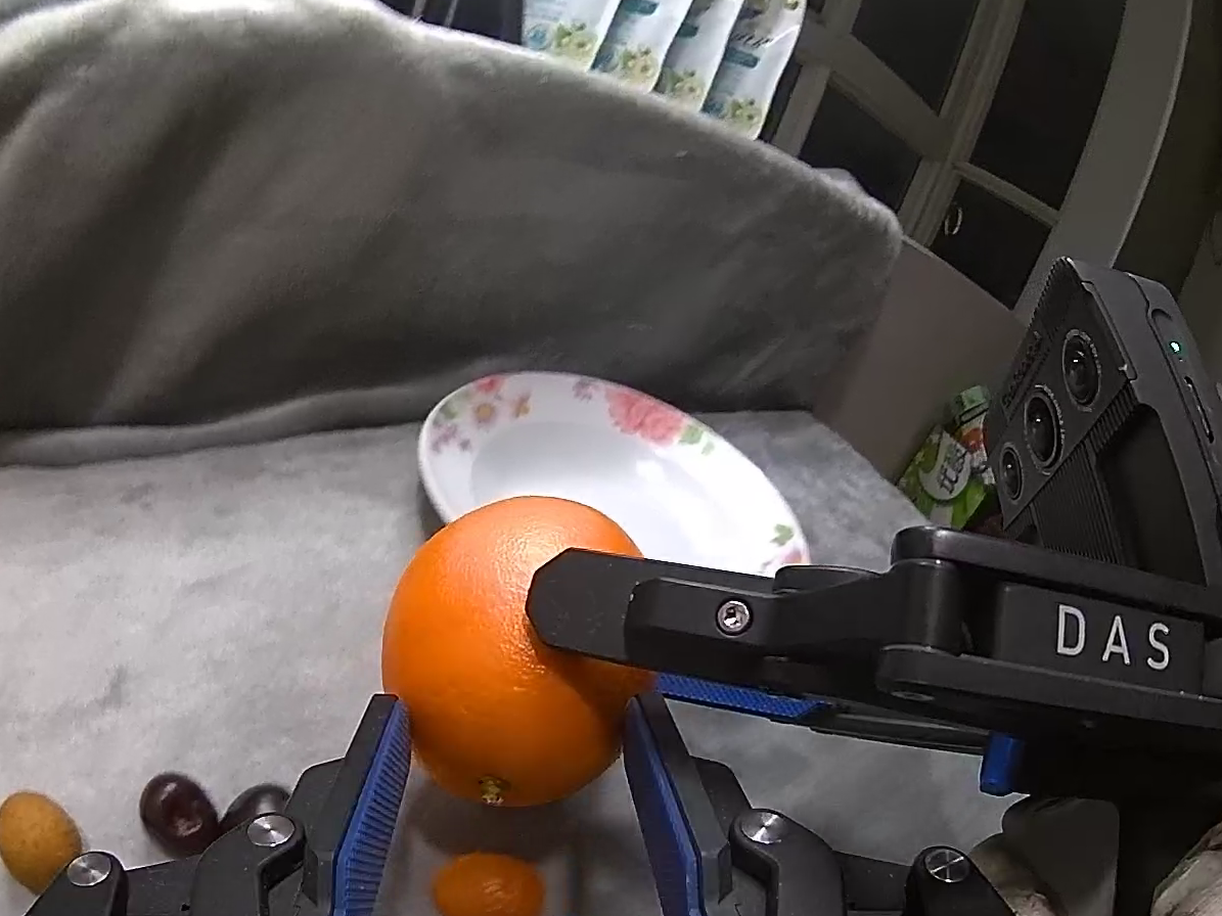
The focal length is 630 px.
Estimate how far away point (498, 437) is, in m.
0.293
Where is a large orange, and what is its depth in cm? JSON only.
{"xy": [515, 719], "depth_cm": 11.2}
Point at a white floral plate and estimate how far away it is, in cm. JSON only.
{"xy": [606, 447], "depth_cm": 32.1}
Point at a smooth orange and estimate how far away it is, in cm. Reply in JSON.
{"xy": [487, 895], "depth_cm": 14.0}
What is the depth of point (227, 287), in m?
0.227
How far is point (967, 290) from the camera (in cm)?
51.6
